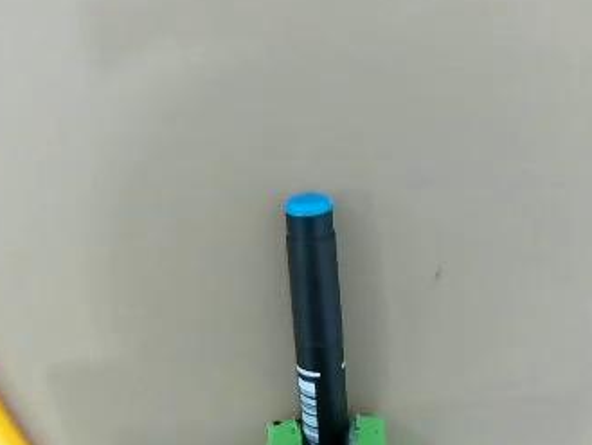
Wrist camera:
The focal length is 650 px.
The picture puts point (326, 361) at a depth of 12.8cm.
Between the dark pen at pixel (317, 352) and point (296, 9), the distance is 6.5cm.
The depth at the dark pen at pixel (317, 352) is 12.7cm.
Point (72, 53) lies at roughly 11.4cm from the camera.
